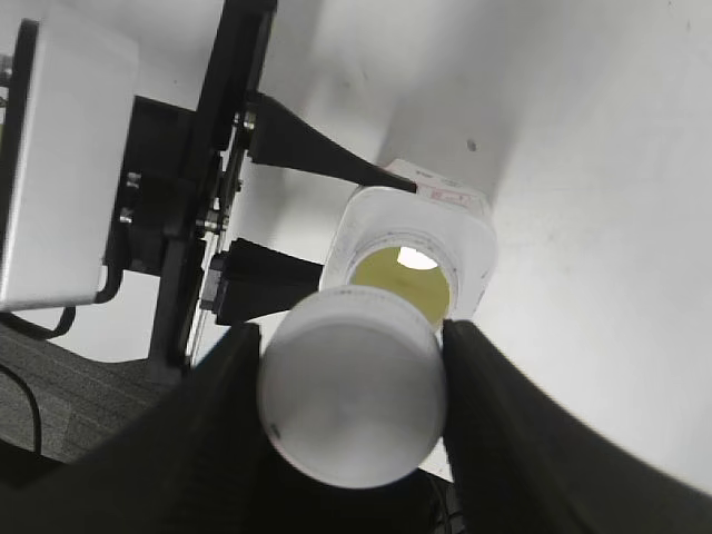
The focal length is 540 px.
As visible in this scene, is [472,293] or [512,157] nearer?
[472,293]

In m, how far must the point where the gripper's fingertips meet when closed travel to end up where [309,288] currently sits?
0.106

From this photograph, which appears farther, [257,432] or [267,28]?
[267,28]

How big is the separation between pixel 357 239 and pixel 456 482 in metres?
0.102

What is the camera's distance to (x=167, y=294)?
212mm

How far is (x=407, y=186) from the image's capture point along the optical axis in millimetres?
223

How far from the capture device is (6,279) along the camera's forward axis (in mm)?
121

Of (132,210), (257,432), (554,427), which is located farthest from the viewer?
(132,210)

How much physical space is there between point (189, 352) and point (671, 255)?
23.1 cm

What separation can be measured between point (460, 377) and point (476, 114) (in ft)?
0.645

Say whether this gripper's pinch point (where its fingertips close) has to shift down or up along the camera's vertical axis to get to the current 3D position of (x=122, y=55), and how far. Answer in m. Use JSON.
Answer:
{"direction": "up", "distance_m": 0.071}

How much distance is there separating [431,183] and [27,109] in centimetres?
18.2

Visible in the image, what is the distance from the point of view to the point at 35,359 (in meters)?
1.256

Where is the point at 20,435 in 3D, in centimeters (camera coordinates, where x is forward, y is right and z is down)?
(136.4, -83.8, 46.9)

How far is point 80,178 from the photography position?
0.422 ft

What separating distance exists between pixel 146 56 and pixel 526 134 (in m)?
0.208

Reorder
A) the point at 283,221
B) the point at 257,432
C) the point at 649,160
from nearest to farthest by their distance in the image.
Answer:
the point at 257,432 < the point at 649,160 < the point at 283,221

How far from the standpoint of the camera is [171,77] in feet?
0.993

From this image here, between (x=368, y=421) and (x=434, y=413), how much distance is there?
0.044 ft

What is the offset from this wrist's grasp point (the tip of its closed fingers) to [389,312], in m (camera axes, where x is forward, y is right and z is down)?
(-0.009, 0.008, -0.012)

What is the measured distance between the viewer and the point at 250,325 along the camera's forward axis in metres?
0.114

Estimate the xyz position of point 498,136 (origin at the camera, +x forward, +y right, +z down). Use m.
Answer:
(0.272, 0.070, -0.055)

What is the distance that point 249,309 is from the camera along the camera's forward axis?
8.51 inches

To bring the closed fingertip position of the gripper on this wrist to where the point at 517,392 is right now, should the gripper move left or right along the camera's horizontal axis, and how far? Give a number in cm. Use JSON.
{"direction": "right", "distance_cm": 2.7}

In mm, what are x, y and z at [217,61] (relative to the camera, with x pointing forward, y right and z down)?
(202, -52, -68)

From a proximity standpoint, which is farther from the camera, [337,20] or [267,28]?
[337,20]

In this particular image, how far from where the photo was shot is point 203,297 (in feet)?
0.744
